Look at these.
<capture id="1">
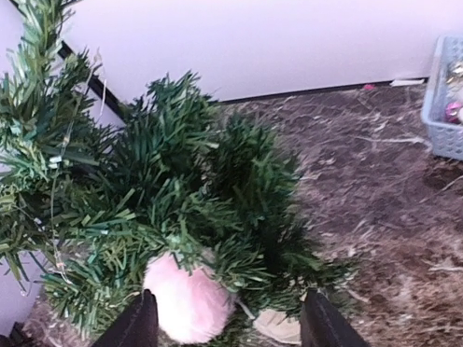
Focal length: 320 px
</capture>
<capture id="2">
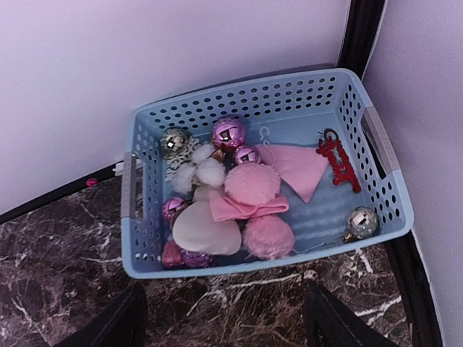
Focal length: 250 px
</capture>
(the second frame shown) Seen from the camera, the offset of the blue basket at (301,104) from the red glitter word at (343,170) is 50 mm left, 91 mm up and 21 mm forward.
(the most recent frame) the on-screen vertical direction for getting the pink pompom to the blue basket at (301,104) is up
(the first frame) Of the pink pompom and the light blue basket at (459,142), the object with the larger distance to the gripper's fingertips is the light blue basket.
